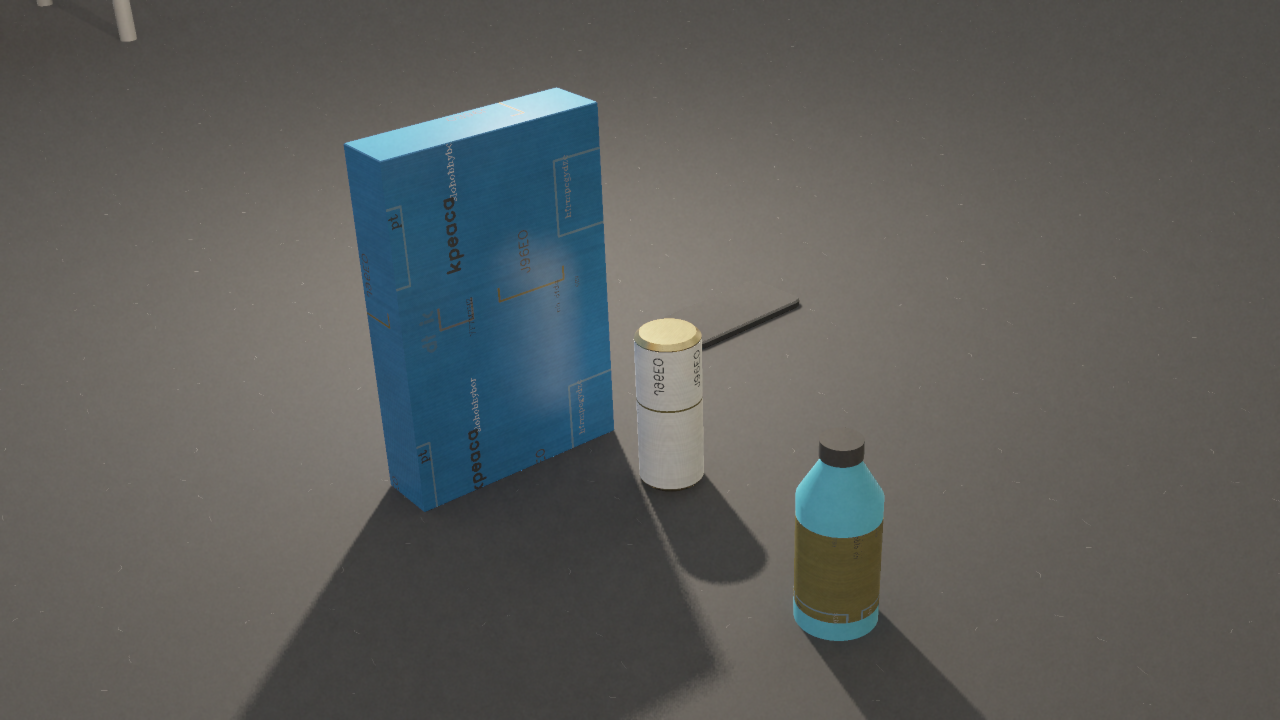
does the spot at 875,619 sit further than 2000 mm away from the lens
No
the bottle at 838,541 further from lens than the spot at 575,241
No
If I'm looking through this camera, how far away is the can at 669,404? Use mm.
About 1110 mm
how far between the can at 669,404 and the box at 485,290
Use mm.
About 168 mm
